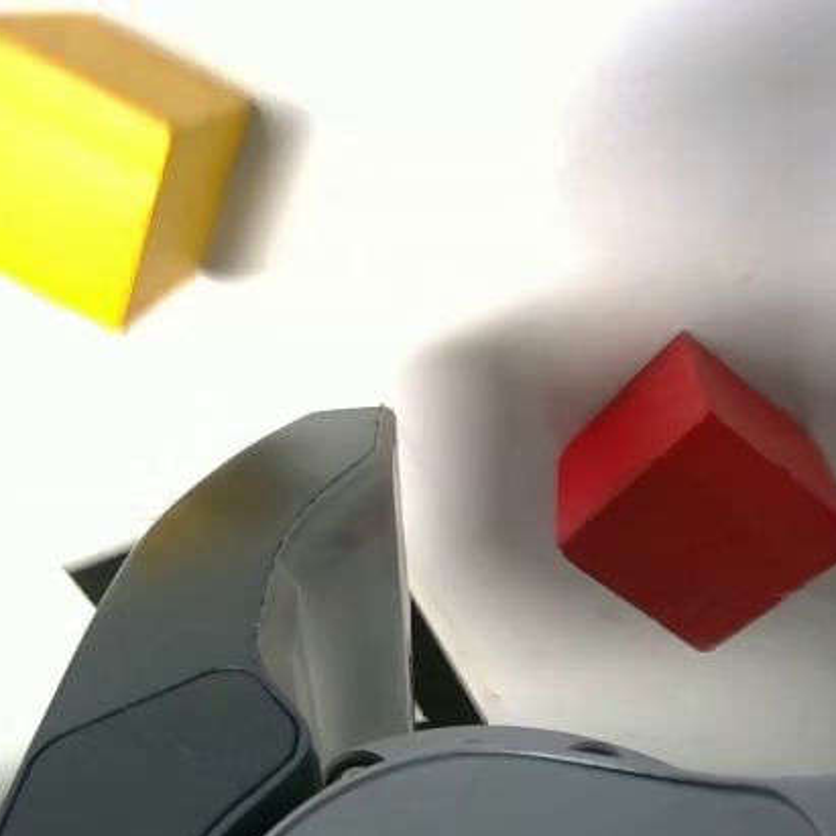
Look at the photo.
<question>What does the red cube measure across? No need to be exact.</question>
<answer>0.05 m</answer>
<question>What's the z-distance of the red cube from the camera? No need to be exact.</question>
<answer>0.14 m</answer>
